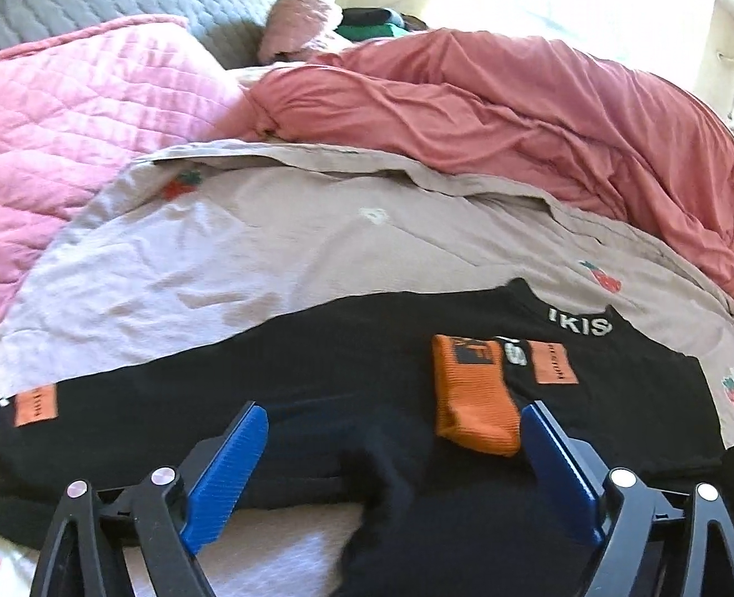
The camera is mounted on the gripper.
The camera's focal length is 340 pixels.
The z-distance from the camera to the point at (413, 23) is 66.6 inches.
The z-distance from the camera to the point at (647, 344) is 11.3 inches.
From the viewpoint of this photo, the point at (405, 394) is 8.2 inches away.
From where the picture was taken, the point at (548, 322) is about 11.3 inches away.
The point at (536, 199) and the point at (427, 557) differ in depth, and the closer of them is the point at (427, 557).
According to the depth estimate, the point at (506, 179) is 18.4 inches from the camera.
